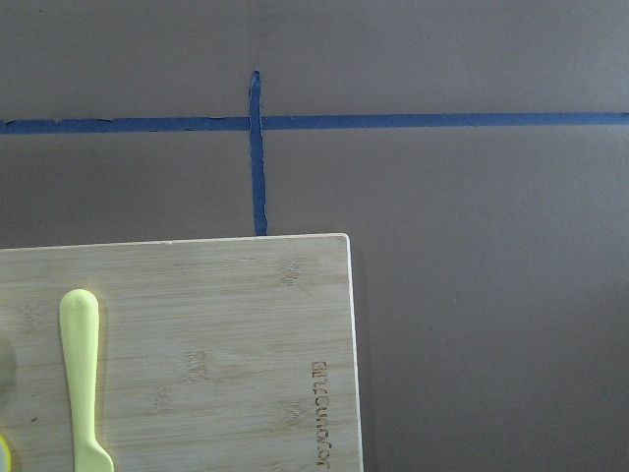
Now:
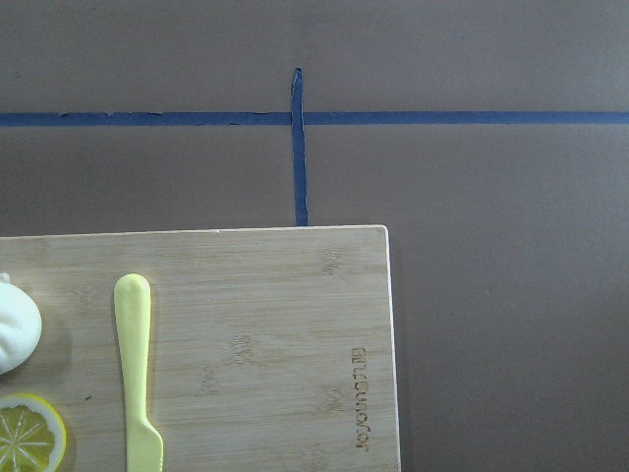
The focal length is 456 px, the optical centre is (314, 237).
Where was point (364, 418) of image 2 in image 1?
[325, 434]
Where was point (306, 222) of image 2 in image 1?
[264, 232]
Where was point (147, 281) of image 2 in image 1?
[95, 296]
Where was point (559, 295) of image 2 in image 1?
[529, 303]
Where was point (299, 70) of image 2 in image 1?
[257, 73]
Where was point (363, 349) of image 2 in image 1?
[323, 363]
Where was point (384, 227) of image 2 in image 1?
[345, 235]
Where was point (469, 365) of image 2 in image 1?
[436, 376]
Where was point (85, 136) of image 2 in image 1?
[30, 144]
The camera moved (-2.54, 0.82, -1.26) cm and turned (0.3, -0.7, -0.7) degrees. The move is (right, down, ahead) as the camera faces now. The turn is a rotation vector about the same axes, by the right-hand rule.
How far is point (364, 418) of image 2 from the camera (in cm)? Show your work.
Same point in image 1: (325, 434)
Lens distortion: small
Without the rotation = (325, 434) rotated by (-0.3, 0.7, 0.7) degrees = (328, 437)
Disparity in x = 328 - 364 = -36 px
Pixels from centre = 328 - 314 = 14 px
Depth = (focal length * move right - pixels from centre * move ahead) / disparity = (456 * (-2.54) - 14 * (-1.26)) / (-36) = (-1158.24 - (-17.64)) / (-36) = -1140.6 / (-36) = 31.7 cm
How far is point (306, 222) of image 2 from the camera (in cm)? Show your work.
Same point in image 1: (264, 232)
Lens distortion: small
Without the rotation = (264, 232) rotated by (-0.3, 0.7, 0.7) degrees = (270, 234)
Disparity in x = 270 - 306 = -36 px
Pixels from centre = 270 - 314 = -44 px
Depth = (focal length * move right - pixels from centre * move ahead) / disparity = (456 * (-2.54) - (-44) * (-1.26)) / (-36) = (-1158.24 - 55.44) / (-36) = -1213.68 / (-36) = 33.7 cm
